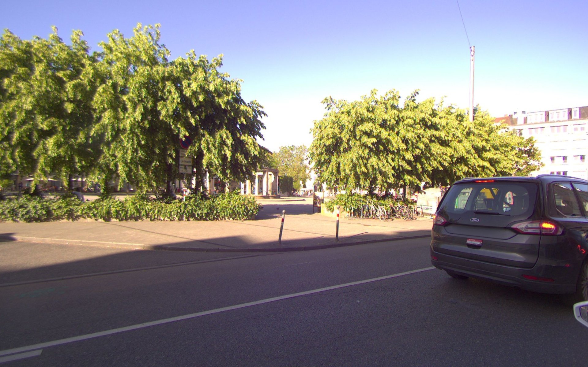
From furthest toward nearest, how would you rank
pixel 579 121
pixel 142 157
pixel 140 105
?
pixel 579 121 → pixel 142 157 → pixel 140 105

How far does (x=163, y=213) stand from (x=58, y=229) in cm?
381

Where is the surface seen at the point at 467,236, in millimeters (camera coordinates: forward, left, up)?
(4083, -2315, -661)

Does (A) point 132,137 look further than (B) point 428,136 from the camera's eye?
No

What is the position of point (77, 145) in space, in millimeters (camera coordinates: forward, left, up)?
(11932, 8639, 1534)

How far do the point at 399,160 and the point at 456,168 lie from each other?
5.26 meters

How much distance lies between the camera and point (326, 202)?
55.5 ft

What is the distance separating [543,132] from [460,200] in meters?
80.6

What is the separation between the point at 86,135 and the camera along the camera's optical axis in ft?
40.5

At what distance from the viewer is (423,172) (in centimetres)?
1832

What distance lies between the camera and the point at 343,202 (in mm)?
16096

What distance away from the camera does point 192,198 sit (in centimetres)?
1350

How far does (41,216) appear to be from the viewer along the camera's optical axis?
12.1 metres

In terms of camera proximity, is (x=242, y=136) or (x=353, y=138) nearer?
(x=242, y=136)

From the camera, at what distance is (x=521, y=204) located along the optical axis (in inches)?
148

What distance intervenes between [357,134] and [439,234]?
1182 centimetres

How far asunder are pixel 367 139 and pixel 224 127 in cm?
697

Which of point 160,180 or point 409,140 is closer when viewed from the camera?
point 160,180

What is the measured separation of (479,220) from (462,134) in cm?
1788

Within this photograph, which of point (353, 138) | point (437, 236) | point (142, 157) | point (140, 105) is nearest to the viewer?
point (437, 236)

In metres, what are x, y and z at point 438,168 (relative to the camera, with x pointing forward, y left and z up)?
(19.46, -9.18, 1.09)

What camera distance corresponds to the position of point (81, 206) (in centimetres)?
1241

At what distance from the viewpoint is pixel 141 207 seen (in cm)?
1297
